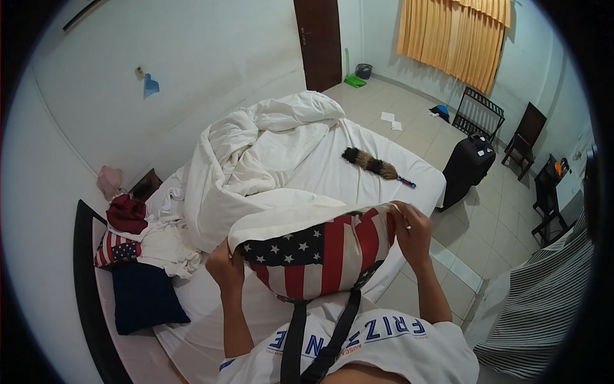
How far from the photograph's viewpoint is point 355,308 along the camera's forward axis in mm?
333

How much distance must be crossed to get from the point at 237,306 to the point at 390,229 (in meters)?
0.356

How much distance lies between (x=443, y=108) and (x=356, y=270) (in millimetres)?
2966

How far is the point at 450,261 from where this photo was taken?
1194 millimetres

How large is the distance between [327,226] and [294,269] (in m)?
0.112

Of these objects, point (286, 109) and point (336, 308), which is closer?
point (336, 308)

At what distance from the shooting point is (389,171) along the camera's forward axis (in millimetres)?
990

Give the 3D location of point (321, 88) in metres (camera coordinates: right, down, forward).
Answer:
(0.342, -1.623, 2.702)

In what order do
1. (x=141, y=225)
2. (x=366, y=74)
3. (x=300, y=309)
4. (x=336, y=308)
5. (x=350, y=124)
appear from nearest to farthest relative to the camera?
(x=300, y=309) → (x=336, y=308) → (x=141, y=225) → (x=350, y=124) → (x=366, y=74)

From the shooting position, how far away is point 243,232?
1.159 feet

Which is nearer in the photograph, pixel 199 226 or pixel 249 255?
pixel 249 255

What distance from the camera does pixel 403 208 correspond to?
0.328 meters

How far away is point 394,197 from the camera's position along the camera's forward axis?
939 millimetres

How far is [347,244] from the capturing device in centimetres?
36.3

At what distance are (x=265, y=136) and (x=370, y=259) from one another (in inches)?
40.42

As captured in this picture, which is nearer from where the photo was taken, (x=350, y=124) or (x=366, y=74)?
(x=350, y=124)

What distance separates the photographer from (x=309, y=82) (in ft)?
8.177

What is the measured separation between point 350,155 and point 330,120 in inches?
13.60

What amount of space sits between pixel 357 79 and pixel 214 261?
3389mm

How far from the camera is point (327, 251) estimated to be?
1.224 feet

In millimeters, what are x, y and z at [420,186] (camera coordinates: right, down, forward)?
(674, -39, 949)

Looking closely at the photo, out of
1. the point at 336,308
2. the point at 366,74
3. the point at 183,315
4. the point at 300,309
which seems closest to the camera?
the point at 300,309

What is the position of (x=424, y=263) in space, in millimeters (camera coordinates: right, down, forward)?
(242, 135, 307)
